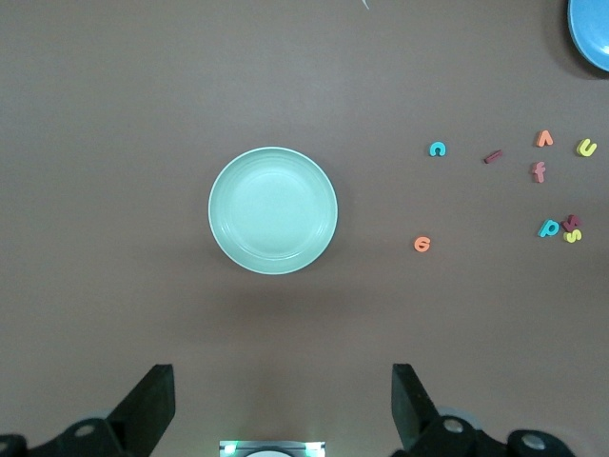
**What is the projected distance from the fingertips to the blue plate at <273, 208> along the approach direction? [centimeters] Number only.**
42.5

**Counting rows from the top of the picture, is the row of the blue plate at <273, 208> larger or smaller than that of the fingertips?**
smaller

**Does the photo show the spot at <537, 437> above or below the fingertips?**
below

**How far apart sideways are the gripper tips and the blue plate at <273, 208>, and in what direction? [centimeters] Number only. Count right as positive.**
-4.4

